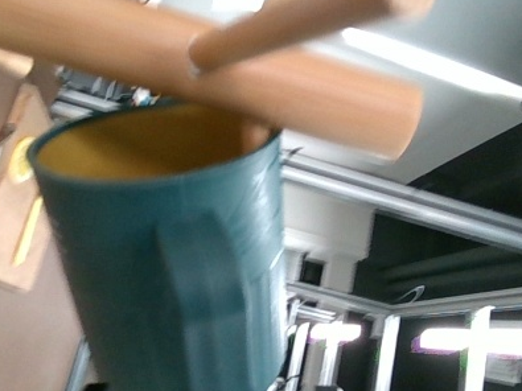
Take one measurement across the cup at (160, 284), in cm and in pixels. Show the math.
Real size ≈ 6.4 cm
Opposite edges: (77, 311), (282, 246)
Size in pixels = sqrt((282 - 77)^2 + (311 - 246)^2) = 215 px
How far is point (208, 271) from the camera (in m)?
0.121
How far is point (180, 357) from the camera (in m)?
0.137
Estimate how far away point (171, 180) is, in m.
0.127
